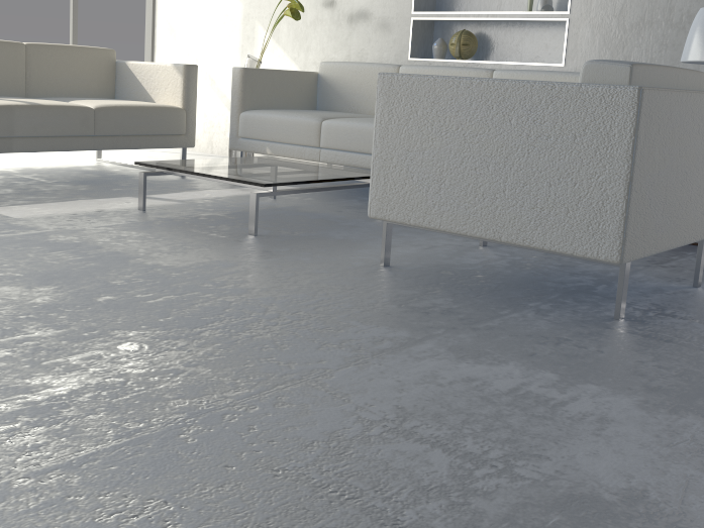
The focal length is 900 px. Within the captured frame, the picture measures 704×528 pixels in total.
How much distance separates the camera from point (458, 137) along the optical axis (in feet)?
8.15

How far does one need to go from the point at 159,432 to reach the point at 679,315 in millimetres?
1552

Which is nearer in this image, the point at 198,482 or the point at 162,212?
the point at 198,482

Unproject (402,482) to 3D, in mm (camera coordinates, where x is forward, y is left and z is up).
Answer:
(1322, -73, -317)

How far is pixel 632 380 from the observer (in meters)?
1.86

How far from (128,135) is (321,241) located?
5.65 feet

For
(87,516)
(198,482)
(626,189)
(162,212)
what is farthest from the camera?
(162,212)

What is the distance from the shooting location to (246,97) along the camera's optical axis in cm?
469

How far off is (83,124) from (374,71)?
159 centimetres

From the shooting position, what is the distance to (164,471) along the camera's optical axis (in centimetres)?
129

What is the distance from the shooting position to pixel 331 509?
122cm

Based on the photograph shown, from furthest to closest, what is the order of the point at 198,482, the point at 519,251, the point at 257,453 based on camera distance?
the point at 519,251
the point at 257,453
the point at 198,482

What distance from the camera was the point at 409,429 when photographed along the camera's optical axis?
4.98ft

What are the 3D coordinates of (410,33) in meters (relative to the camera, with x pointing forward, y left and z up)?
(4.93, -0.32, 1.28)

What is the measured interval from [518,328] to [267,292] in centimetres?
66

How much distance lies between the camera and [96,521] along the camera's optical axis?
1.14 meters

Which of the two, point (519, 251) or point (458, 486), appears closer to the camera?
point (458, 486)

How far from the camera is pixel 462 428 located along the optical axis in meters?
1.54

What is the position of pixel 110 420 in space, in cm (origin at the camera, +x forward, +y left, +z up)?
(146, 39, -26)

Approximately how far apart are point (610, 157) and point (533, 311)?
1.45 feet

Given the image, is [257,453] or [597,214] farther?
[597,214]

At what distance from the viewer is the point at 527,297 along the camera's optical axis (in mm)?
2520

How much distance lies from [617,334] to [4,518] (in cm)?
152
